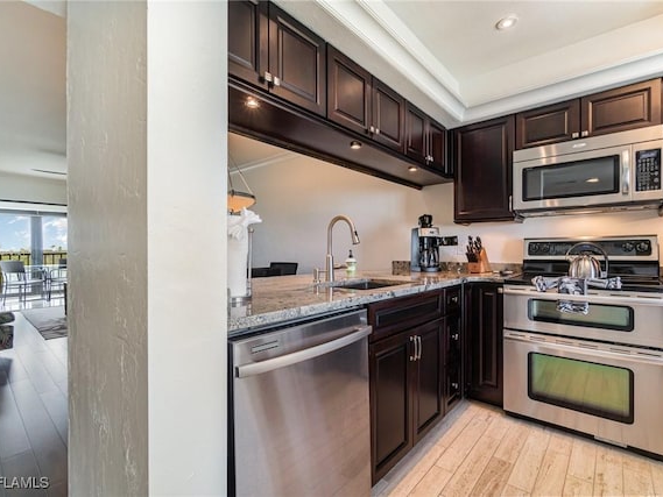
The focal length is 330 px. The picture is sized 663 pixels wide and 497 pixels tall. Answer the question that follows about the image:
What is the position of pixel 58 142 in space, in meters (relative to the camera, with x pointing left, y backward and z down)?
(3.43, -4.24, -1.34)

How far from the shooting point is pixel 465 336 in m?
2.35

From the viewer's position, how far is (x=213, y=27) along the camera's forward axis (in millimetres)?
850

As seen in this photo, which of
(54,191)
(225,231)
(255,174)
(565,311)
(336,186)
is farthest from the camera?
(54,191)

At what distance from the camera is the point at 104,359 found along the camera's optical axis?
0.93 metres

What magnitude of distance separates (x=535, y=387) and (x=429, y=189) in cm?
188

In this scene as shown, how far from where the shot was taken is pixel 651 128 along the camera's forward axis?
2.00 metres

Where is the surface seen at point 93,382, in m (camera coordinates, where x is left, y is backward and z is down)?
(0.71, -1.00, 0.40)

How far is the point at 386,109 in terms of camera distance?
82.6 inches

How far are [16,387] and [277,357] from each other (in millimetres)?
3263

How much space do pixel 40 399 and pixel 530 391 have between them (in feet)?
12.0

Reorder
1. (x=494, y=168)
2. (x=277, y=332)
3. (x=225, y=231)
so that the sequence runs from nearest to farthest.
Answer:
(x=225, y=231) → (x=277, y=332) → (x=494, y=168)

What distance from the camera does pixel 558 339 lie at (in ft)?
6.61

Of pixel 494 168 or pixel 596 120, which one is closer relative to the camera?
pixel 596 120

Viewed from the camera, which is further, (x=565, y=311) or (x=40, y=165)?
(x=40, y=165)

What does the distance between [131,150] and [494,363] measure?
244cm

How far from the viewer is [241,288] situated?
1.31 meters

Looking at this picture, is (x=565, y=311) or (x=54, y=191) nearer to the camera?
(x=565, y=311)

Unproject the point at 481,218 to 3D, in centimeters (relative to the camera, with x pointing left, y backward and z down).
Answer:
(-126, -269, -25)

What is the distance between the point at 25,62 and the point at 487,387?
4.03 m

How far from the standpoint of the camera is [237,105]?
59.2 inches

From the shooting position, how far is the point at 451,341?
87.0 inches

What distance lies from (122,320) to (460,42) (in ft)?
8.25
